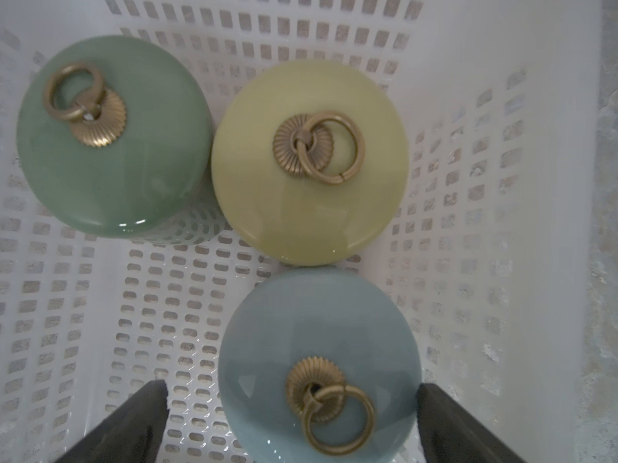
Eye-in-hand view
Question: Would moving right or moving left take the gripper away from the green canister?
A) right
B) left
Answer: A

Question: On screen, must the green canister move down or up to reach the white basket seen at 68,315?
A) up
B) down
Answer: B

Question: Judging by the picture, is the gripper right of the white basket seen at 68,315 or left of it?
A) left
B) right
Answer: B

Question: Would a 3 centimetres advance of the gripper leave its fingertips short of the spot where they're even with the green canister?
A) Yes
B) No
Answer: A

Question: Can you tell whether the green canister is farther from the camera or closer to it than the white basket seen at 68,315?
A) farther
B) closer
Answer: B

